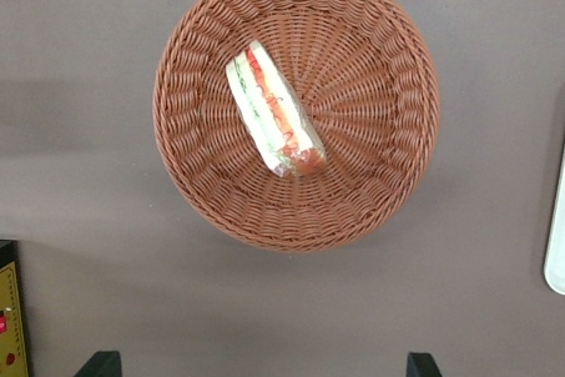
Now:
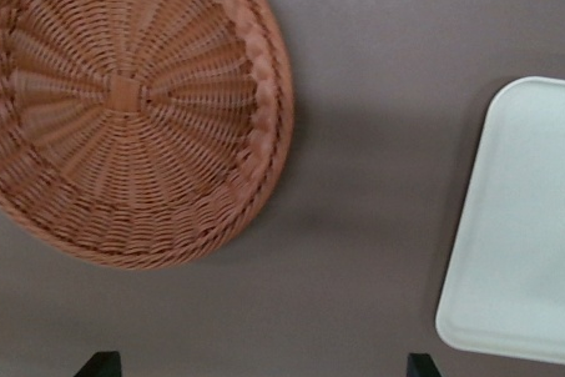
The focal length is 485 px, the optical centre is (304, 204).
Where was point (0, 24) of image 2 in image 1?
[197, 68]
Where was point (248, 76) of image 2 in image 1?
[392, 90]
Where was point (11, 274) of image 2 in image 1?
[184, 276]
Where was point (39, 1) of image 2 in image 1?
[226, 48]
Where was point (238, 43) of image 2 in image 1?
[383, 65]
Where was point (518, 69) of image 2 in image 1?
out of view
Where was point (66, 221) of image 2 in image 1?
[248, 218]
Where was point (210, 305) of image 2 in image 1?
[355, 284]
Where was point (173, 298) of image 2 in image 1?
[324, 282]
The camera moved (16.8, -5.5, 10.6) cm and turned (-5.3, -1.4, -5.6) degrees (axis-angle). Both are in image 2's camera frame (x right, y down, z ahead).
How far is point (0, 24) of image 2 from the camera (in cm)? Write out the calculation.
Same point in image 1: (197, 68)
Lens distortion: small
Without the rotation = (197, 68) rotated by (5.3, 1.4, 5.6) degrees = (222, 9)
Parallax in x = 222 - 0 = 222 px
Pixels from centre = 222 - 304 = -82 px
Depth = (focal length * move right - pixels from centre * move ahead) / parallax = (485 * 16.8 - (-82) * 10.6) / 222 = (8148 - (-869.2)) / 222 = 9017.2 / 222 = 40.6 cm
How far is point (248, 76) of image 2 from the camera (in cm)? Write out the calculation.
Same point in image 1: (392, 90)
Lens distortion: small
Without the rotation = (392, 90) rotated by (5.3, 1.4, 5.6) degrees = (420, 51)
Parallax in x = 420 - 248 = 172 px
Pixels from centre = 420 - 304 = 116 px
Depth = (focal length * move right - pixels from centre * move ahead) / parallax = (485 * 16.8 - 116 * 10.6) / 172 = (8148 - 1229.6) / 172 = 6918.4 / 172 = 40.2 cm
